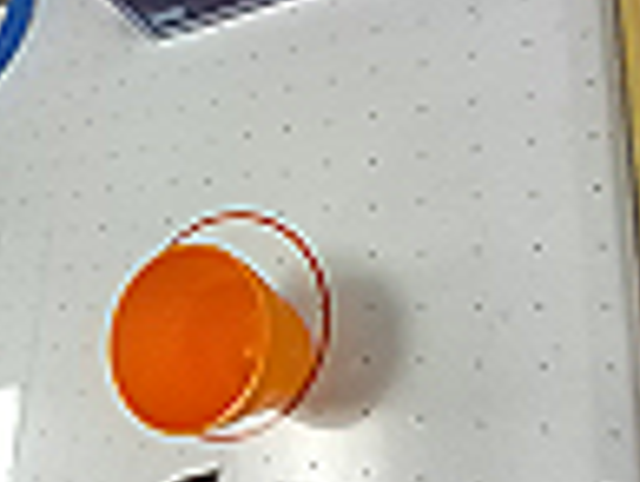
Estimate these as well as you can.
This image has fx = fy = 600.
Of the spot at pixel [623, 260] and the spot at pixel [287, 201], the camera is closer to the spot at pixel [623, 260].
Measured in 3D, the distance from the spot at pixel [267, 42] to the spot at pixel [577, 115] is 18.3cm.
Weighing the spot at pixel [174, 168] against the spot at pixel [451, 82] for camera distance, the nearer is the spot at pixel [451, 82].
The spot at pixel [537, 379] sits 25.0cm from the camera.
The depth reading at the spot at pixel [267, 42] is 35.9cm.
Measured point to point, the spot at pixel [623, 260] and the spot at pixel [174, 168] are 25.1cm apart.
